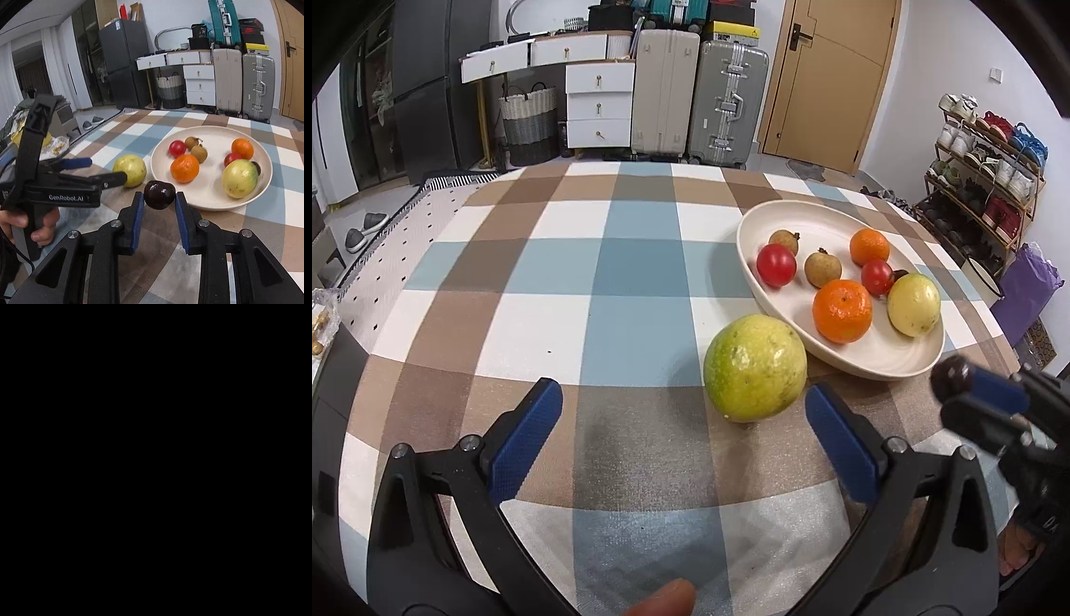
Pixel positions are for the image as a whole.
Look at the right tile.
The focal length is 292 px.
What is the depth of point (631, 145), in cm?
139.0
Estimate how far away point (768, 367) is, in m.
0.110
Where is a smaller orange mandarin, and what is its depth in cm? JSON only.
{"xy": [870, 246], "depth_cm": 21.8}
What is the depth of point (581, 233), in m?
0.230
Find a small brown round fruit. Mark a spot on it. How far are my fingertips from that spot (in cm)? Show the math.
Where the fingertips would meet: pixel (682, 372), depth ~ 13.1 cm
Small brown round fruit: pixel (785, 241), depth ~ 21.2 cm
Forward = object depth - fingertip depth = 21.2 - 13.1 = 8.1 cm
Right of the fingertips ~ 7.9 cm
Down from the fingertips ~ -7.8 cm
Distance = sqrt(forward**2 + right**2 + down**2) = sqrt(8.1**2 + 7.9**2 + (-7.8)**2) = 13.7 cm
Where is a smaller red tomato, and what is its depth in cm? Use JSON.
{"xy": [877, 277], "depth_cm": 20.2}
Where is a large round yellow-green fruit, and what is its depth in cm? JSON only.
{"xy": [755, 369], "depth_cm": 11.0}
